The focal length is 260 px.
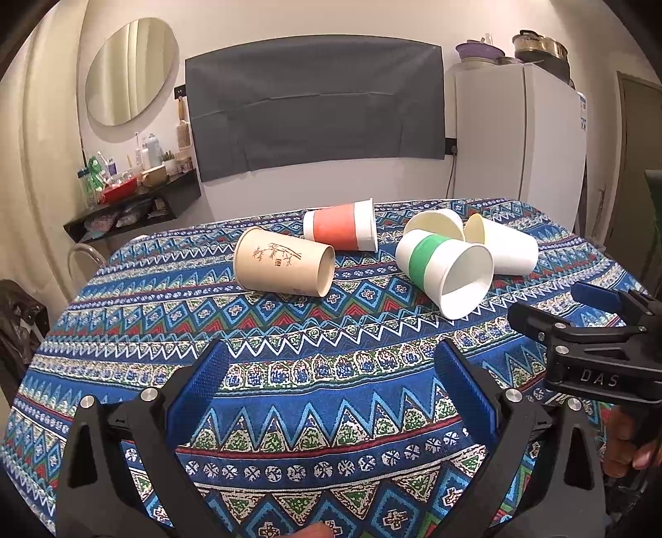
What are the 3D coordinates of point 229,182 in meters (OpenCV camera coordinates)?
(-0.446, -0.386, 1.018)

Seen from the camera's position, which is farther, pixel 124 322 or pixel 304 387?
pixel 124 322

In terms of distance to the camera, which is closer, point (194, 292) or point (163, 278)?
point (194, 292)

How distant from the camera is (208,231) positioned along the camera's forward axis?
453mm

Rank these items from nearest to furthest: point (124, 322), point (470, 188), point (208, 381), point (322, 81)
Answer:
point (208, 381)
point (124, 322)
point (322, 81)
point (470, 188)

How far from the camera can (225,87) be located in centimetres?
79.0

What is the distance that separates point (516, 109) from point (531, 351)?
0.92 metres

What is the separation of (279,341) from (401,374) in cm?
10.7

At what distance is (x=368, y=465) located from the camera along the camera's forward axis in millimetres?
121

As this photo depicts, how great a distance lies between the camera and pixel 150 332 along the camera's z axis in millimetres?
220

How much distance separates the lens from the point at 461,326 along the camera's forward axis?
0.697ft

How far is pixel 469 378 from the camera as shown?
7.6cm

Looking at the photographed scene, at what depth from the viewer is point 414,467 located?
0.374 ft

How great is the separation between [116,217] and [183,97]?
58.9 cm

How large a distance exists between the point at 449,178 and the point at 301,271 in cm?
119.7

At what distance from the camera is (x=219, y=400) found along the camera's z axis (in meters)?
0.16

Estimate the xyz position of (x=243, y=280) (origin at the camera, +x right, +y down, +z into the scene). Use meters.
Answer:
(-0.087, 0.010, 0.243)

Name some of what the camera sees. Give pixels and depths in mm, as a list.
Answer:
- red-banded cup [341, 226]: 306 mm
- cream cup [435, 224]: 273 mm
- patterned tablecloth [290, 373]: 185 mm
- white fridge [517, 141]: 651 mm
- green-banded white cup [447, 271]: 192 mm
